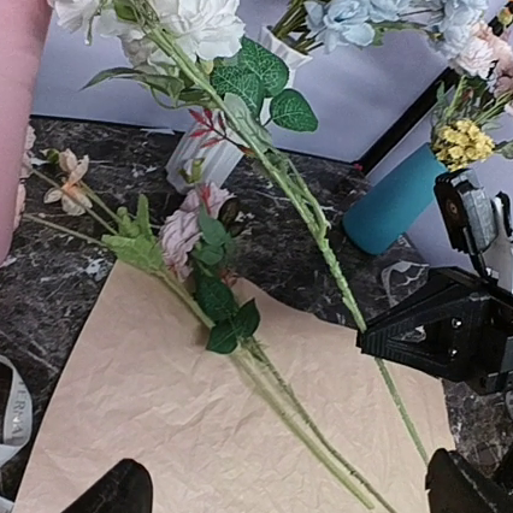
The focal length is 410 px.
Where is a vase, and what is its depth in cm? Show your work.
Location: (383, 214)
Edges: (380, 181), (414, 218)
Span in the image = √((414 − 380)² + (218 − 181)²) = 50 px
Real span ≈ 8.5 cm
Depth = focal length × real span / span in the image = 410 × 8.5 / 50 = 69.7 cm
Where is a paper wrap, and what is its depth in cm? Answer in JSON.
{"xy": [142, 395], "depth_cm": 33.7}
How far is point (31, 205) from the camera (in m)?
0.382
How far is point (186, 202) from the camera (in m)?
0.479
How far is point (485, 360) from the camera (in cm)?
24.7
